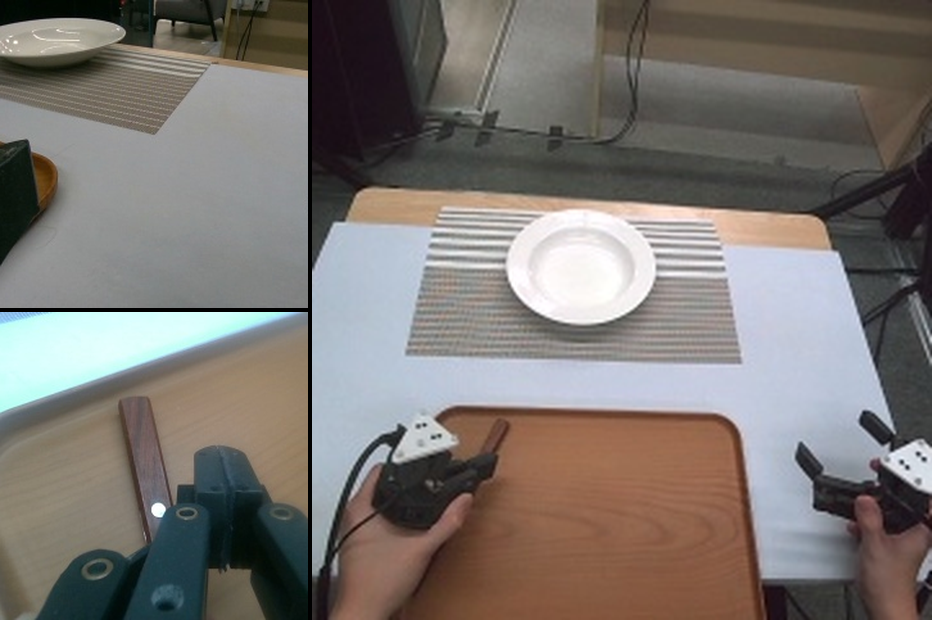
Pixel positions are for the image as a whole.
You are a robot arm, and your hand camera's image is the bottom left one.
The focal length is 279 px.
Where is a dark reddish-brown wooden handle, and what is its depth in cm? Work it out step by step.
Position in the image: (145, 462)
Endpoints: (131, 471), (163, 465)
Apparent size = √((163 - 131)² + (471 - 465)²) = 33 px
Real size ≈ 1.5 cm
Distance from the camera = focal length · real size / apparent size = 279 · 1.5 / 33 = 12.7 cm
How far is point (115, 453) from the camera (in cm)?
13.8
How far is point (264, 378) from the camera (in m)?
0.187
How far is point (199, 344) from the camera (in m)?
0.192
